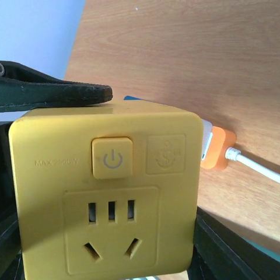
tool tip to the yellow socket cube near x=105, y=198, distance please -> 28 mm
